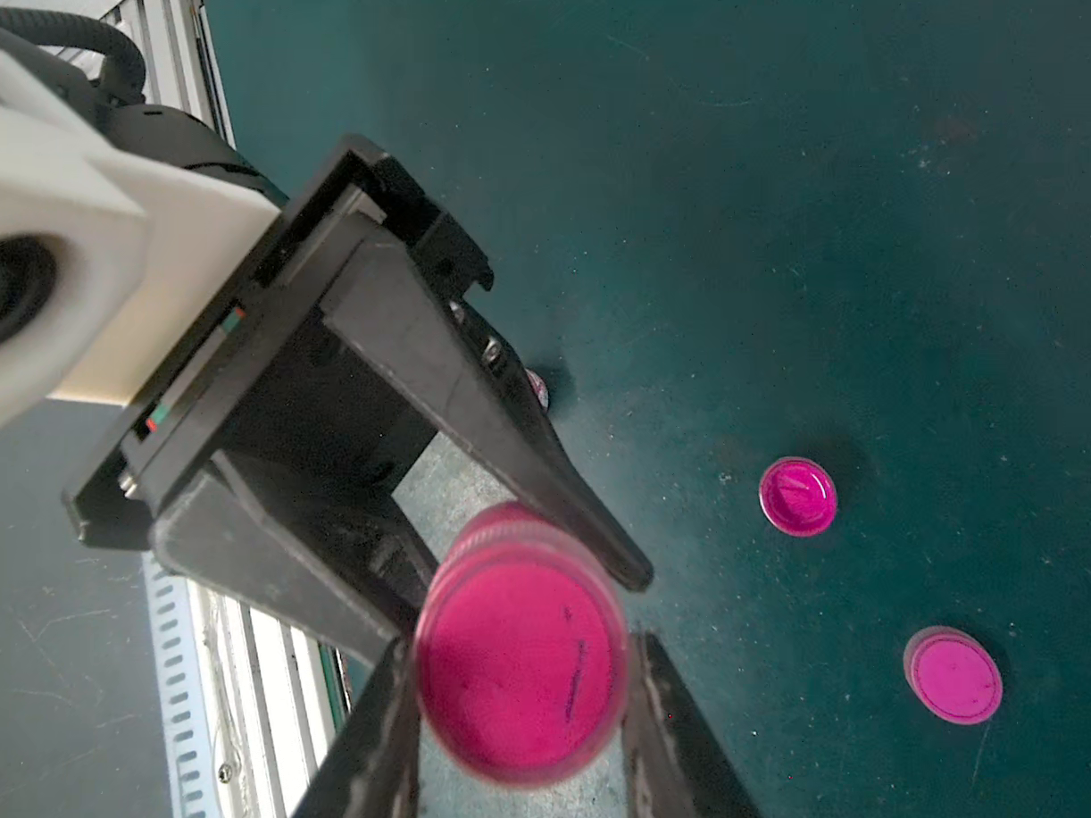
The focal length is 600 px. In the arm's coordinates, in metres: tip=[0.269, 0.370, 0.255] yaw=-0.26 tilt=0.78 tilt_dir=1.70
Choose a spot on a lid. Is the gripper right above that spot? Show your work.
Lid: at (522, 669)
Where the gripper would land: (512, 672)
Offset right in the picture ≈ 0.005 m
Offset up in the picture ≈ 0.002 m
Picture right, in the arm's axes = (cos(yaw), sin(yaw)) = (cos(-0.26), sin(-0.26)) = (0.966, -0.257)
Picture up, in the arm's axes = (-sin(yaw), cos(yaw)) = (0.257, 0.966)
Move = offset right × picture right + offset up × picture up = 0.005 × (0.966, -0.257) + 0.002 × (0.257, 0.966) = (0.005, 0.001) m
Target = tip + move = (0.269, 0.370) + (0.005, 0.001) = (0.274, 0.371) m
Length of the move = √(0.005² + 0.001²) = 0.005 m
Lined up (within 0.02 m)? 0.005 < 0.02, so yes
